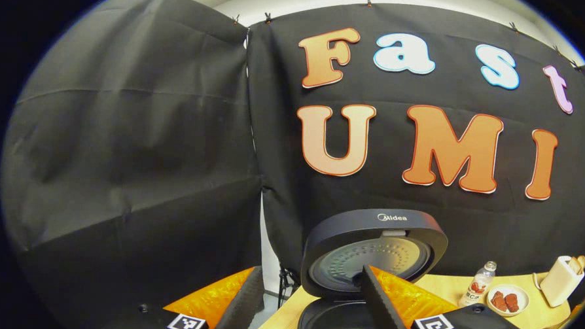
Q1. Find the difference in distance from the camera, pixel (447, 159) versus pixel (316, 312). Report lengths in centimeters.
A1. 24.6cm

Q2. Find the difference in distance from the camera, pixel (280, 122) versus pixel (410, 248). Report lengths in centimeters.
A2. 78.4cm

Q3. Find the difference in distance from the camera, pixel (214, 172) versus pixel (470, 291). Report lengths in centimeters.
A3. 48.2cm

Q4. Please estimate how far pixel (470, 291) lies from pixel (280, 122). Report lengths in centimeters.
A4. 111.2cm

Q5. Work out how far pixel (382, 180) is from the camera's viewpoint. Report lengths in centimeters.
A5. 72.3cm

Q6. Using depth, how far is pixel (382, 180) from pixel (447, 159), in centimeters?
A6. 26.0cm

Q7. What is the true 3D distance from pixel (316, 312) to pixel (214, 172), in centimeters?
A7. 66.8cm

